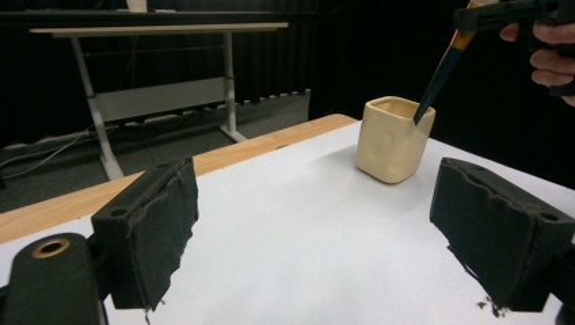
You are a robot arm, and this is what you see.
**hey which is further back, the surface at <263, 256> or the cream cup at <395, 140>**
It would be the cream cup at <395, 140>.

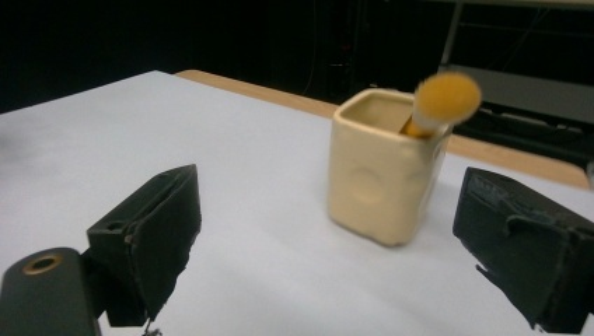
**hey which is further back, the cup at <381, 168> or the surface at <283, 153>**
It would be the surface at <283, 153>.

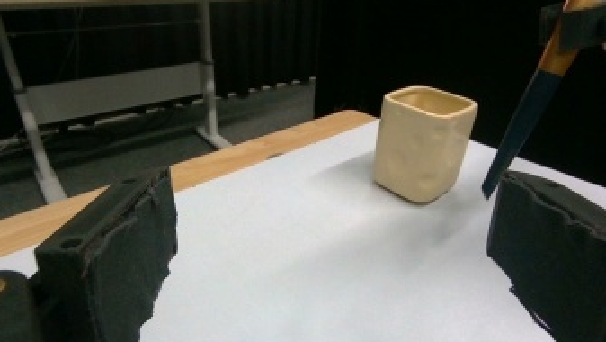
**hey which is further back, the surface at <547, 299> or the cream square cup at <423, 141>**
It would be the cream square cup at <423, 141>.

